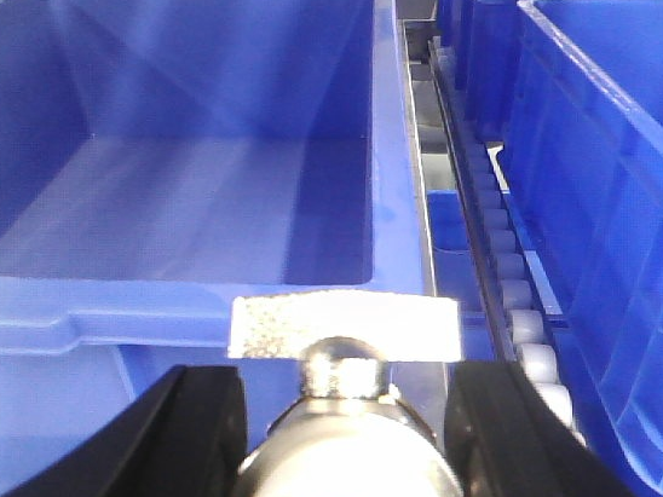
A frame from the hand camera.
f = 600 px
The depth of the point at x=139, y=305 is 20 centimetres.
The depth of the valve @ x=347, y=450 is 9 centimetres.
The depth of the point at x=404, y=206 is 24 centimetres.
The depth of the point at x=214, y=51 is 61 centimetres.
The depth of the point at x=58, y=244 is 51 centimetres.
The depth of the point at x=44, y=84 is 59 centimetres.
